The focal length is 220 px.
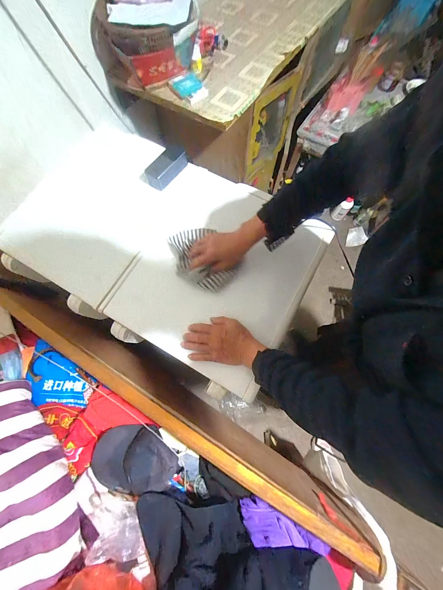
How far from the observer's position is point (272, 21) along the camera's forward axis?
903 mm

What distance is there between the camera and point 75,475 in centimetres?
65.0

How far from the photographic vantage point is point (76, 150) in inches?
29.95

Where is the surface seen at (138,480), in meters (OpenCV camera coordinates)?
(-0.222, 0.496, 0.580)

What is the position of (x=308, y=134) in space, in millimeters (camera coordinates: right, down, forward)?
(527, -973, 1320)

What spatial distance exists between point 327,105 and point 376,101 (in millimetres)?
370

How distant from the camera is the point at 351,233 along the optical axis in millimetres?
1589

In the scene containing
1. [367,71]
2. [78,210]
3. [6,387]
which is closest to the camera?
[6,387]

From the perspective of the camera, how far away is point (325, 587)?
0.596 metres

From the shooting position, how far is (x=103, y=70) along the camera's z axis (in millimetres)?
714

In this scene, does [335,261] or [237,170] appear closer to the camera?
[237,170]

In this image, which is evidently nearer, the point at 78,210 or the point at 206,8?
the point at 78,210

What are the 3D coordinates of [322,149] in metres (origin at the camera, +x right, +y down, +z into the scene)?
(0.625, -0.907, 1.350)

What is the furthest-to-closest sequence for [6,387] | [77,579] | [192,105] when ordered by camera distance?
[192,105] → [6,387] → [77,579]

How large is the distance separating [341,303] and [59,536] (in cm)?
155.5

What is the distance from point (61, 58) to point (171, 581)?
4.342ft

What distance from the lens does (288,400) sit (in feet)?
1.127

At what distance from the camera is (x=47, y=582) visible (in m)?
0.489

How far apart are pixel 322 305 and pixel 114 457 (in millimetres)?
1312

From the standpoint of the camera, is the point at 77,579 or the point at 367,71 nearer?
the point at 77,579

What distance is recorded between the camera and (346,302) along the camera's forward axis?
140.4cm

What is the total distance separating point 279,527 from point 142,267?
2.533 ft

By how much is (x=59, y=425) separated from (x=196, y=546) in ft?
1.689
